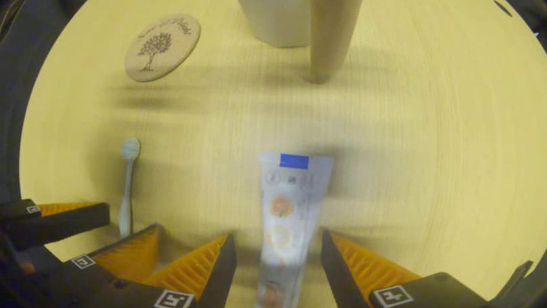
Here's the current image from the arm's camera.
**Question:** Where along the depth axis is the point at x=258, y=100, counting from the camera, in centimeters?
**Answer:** Looks like 14.0 cm.

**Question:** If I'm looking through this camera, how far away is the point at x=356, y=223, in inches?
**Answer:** Depth: 4.9 in.

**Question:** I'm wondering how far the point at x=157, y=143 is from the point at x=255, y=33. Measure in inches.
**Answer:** Around 4.7 in.

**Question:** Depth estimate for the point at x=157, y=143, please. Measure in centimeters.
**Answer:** 14.9 cm or so.

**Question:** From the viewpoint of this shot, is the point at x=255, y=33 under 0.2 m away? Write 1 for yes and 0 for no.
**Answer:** 1

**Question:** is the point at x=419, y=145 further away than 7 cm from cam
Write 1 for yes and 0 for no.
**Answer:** 1

